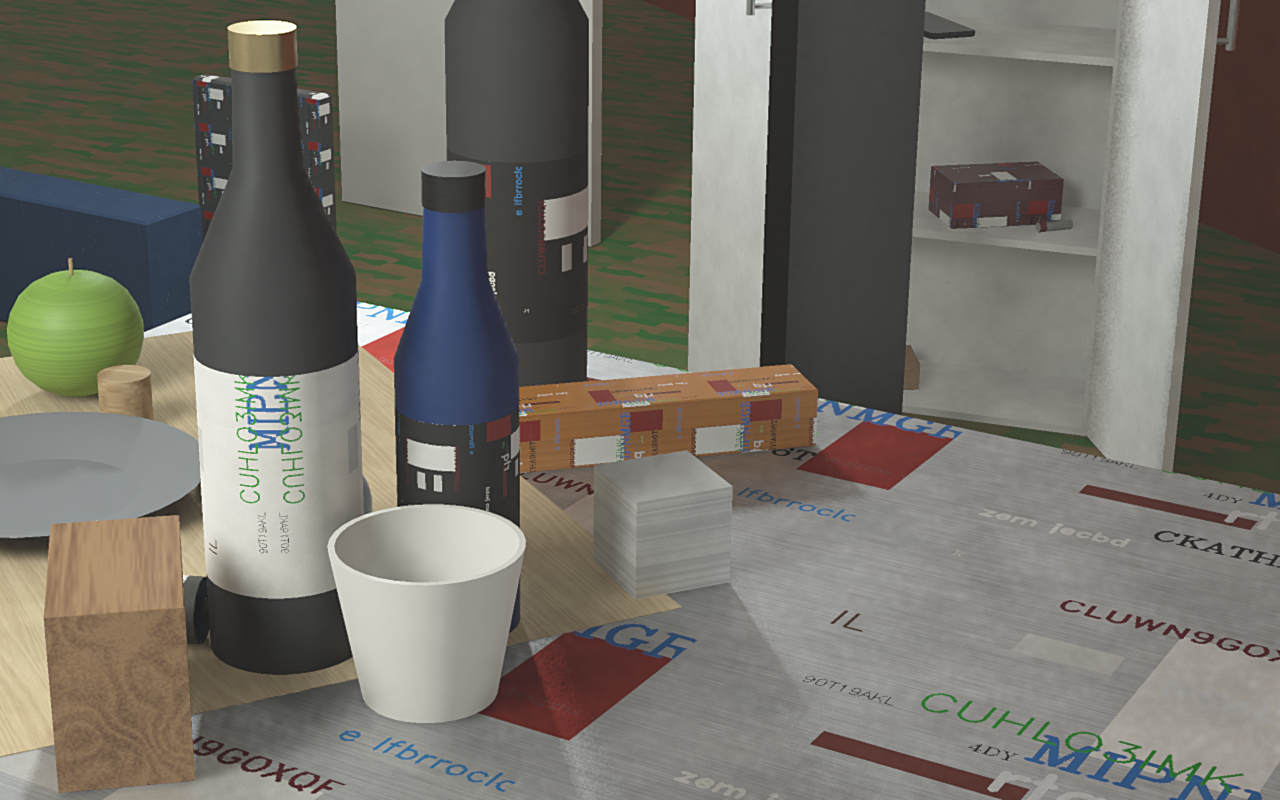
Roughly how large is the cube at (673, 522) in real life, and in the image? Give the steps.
True size ~ 7.6 cm
Edge pixels: (593, 535), (731, 513)
Size in the image = sqrt((731 - 593)**2 + (535 - 513)**2) = 140 px
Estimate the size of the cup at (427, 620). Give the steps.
True size ~ 10.7 cm
Edge pixels: (427, 505), (427, 722)
Size in the image = 722 - 505 = 217 px
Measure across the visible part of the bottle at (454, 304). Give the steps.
True size ~ 16.3 cm
Edge pixels: (451, 161), (459, 505)
Size in the image = sqrt((459 - 451)**2 + (505 - 161)**2) = 344 px
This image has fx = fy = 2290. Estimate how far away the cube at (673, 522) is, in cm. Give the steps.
Depth = focal length * true size / size in the image = 2290 * 7.6 / 140 = 124.3 cm
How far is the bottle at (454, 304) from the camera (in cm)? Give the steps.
Depth = focal length * true size / size in the image = 2290 * 16.3 / 344 = 108.5 cm
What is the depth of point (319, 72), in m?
5.139
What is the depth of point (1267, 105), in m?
3.880
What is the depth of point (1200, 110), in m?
2.657
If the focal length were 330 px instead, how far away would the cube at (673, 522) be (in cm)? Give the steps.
Depth = focal length * true size / size in the image = 330 * 7.6 / 140 = 17.9 cm
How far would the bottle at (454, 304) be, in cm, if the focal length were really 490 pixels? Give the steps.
Depth = focal length * true size / size in the image = 490 * 16.3 / 344 = 23.2 cm
